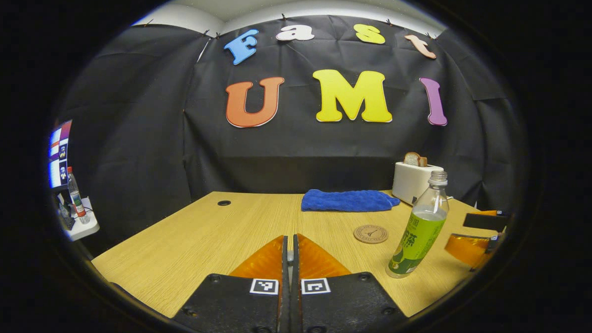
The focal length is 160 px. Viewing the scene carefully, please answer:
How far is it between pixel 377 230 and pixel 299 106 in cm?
61.0

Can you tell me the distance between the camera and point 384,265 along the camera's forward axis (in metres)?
0.203

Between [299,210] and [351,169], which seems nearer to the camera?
[299,210]

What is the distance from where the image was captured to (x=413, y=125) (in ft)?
1.846

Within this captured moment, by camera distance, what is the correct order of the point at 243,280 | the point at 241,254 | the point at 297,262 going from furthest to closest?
the point at 241,254 > the point at 297,262 > the point at 243,280

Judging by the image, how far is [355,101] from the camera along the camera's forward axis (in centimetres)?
59.9

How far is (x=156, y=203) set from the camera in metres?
0.548

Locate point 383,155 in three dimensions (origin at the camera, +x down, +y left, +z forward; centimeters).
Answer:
(-5.6, -37.0, 59.9)

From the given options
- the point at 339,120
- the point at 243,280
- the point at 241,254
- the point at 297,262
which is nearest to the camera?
the point at 243,280

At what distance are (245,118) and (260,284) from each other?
755 mm

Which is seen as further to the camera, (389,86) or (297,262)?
(389,86)

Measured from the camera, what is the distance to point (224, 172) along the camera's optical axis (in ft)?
2.417

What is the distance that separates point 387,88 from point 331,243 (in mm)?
735

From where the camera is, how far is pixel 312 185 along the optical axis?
2.228 ft

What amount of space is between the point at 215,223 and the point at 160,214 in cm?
49.9

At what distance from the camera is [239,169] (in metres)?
0.716

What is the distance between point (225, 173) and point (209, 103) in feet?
1.461

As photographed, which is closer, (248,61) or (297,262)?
(297,262)

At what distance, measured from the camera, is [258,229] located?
1.254ft

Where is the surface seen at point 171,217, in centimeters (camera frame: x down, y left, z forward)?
(18.8, 40.6, 37.6)

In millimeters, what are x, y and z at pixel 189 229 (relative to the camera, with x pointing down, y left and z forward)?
(196, 291, 332)

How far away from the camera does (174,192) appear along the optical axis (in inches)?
25.73

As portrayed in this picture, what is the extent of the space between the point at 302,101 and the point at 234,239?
2.116 feet
